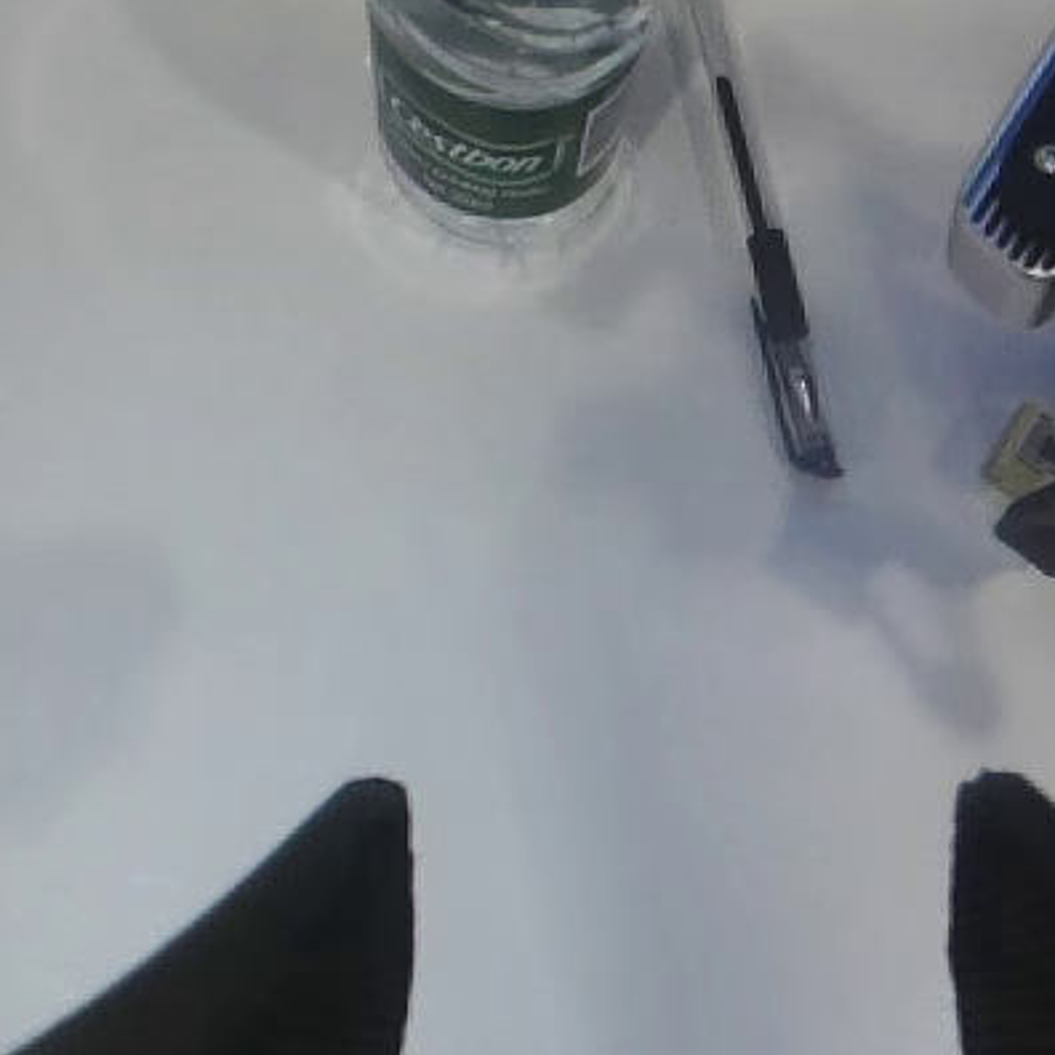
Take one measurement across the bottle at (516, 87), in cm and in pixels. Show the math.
True span ≈ 5.4 cm
Edge pixels: (376, 87), (624, 87)
Span in the image = 624 - 376 = 248 px
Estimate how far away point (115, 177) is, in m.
0.329
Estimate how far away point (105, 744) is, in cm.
30.2
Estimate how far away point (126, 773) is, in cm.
30.2
